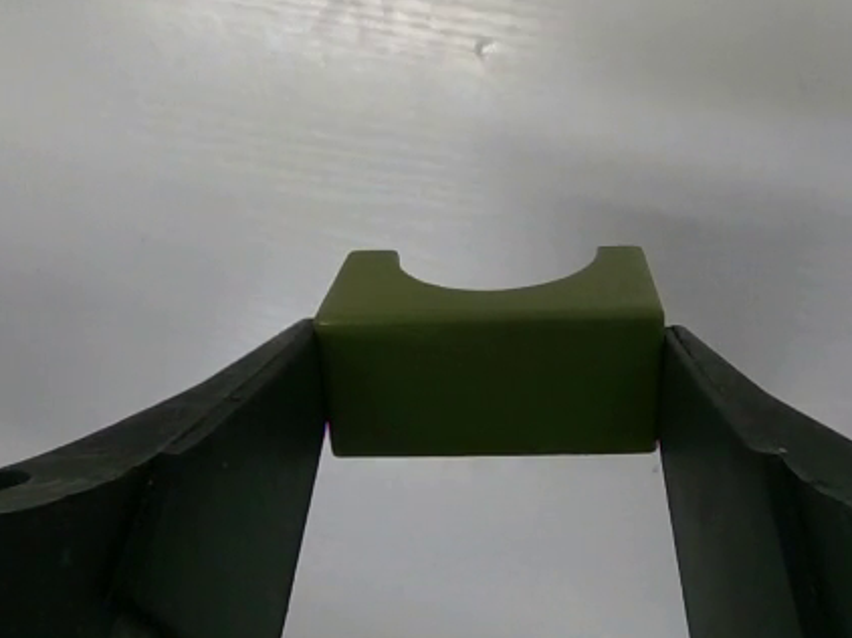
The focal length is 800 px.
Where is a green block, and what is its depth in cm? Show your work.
Position in the image: (542, 368)
Endpoints: (324, 356), (661, 349)
Apparent size = √((661 - 324)² + (356 - 349)²) = 337 px
Physical size ≈ 5.7 cm
Depth = focal length · physical size / apparent size = 800 · 5.7 / 337 = 13.5 cm
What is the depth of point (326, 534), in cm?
31.6
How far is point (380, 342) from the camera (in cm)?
13.2
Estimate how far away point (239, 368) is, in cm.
11.6
